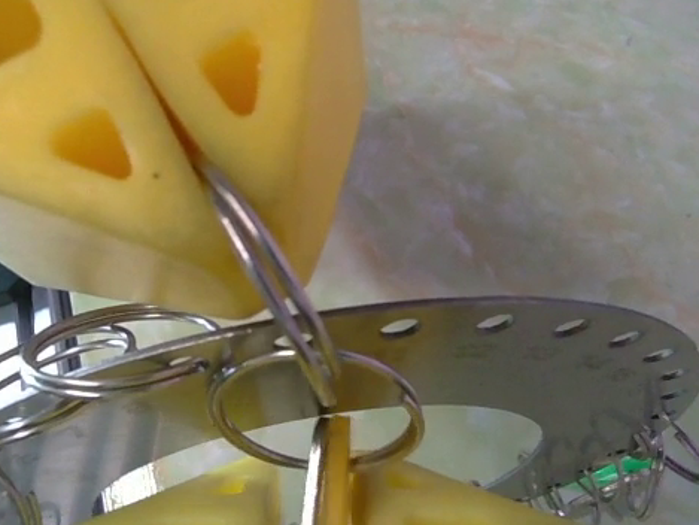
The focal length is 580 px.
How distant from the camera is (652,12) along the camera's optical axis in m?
0.378

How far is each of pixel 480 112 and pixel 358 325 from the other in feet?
0.921

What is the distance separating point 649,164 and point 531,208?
6.8cm

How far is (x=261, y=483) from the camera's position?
3.09 inches

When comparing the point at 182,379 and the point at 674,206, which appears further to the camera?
the point at 674,206

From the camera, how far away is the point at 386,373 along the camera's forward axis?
0.091m

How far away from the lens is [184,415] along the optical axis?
97 mm

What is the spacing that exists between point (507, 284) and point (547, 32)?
195mm

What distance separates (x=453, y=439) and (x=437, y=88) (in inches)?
8.34

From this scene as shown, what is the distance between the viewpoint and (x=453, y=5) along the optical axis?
40.2 cm

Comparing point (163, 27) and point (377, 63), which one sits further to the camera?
point (377, 63)

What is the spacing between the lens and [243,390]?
0.093 metres

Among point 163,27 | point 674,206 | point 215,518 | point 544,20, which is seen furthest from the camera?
point 544,20

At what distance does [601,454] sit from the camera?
140 mm

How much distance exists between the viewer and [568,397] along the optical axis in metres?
0.115

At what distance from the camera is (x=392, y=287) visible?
0.277 metres

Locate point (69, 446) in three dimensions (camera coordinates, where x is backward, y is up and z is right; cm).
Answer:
(-9.9, -3.3, -5.0)

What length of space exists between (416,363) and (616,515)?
15.6cm

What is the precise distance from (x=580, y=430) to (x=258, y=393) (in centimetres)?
7.4

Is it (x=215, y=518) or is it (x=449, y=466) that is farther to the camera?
(x=449, y=466)

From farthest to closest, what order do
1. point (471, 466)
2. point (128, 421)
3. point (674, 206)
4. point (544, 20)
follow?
point (544, 20), point (674, 206), point (471, 466), point (128, 421)

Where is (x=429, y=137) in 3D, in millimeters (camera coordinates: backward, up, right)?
(-332, 70, 45)

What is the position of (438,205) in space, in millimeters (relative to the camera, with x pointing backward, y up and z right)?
(-303, 30, 46)
